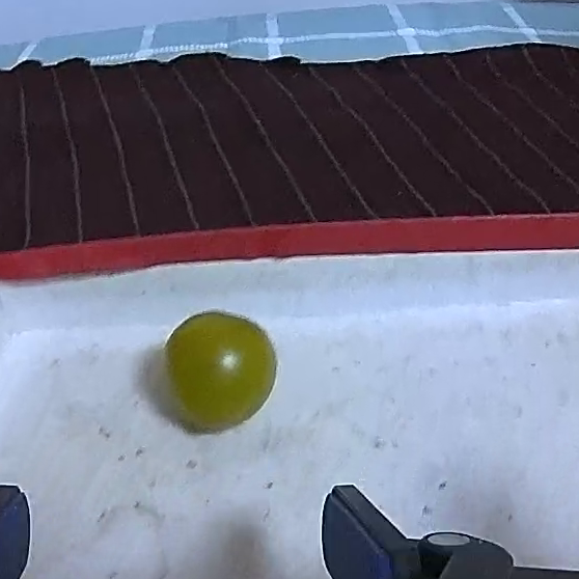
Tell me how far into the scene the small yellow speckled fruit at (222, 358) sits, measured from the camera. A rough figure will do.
approximately 218 millimeters
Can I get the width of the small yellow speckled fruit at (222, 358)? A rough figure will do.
approximately 31 millimeters
